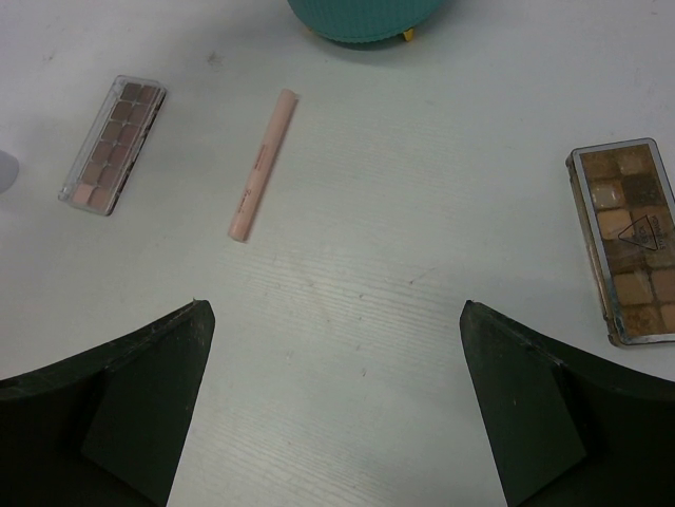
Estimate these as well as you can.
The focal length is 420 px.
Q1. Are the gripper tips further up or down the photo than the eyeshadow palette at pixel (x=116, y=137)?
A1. The gripper tips are further down in the photo.

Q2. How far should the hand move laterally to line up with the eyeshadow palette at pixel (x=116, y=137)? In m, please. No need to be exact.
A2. Should be 0.20 m left.

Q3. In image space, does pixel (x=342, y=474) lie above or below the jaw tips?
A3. In the picture, pixel (x=342, y=474) is below the jaw tips.

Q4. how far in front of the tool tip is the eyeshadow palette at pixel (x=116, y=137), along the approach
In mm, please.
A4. Looks like 236 mm.

